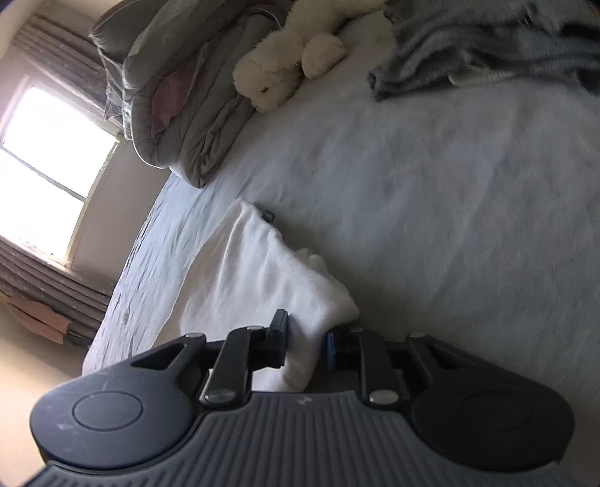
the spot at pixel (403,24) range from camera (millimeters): 170
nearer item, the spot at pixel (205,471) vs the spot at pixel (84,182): spot at pixel (205,471)
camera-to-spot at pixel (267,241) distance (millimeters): 209
